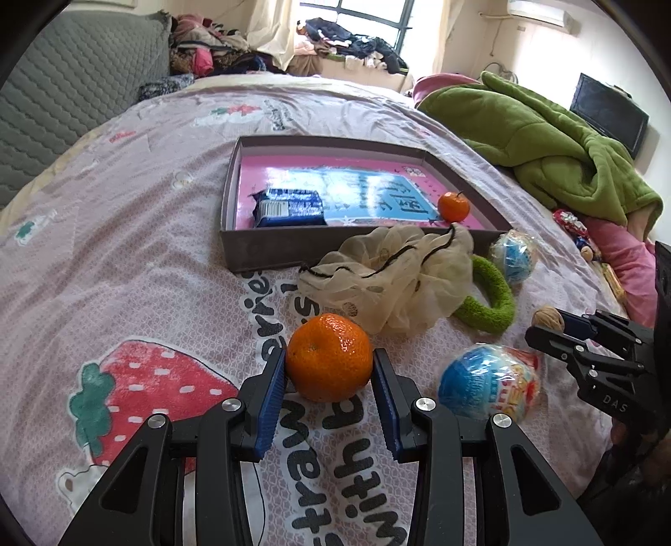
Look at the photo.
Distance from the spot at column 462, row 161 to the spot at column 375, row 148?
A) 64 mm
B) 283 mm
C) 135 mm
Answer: B)
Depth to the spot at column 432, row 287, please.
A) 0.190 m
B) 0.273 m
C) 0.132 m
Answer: C)
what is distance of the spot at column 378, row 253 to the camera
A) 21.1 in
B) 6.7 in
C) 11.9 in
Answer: B)
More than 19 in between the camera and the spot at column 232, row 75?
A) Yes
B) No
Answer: A)
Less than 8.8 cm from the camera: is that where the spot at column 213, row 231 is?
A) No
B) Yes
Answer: A)
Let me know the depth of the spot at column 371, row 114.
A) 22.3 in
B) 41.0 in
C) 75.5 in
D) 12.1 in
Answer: A)
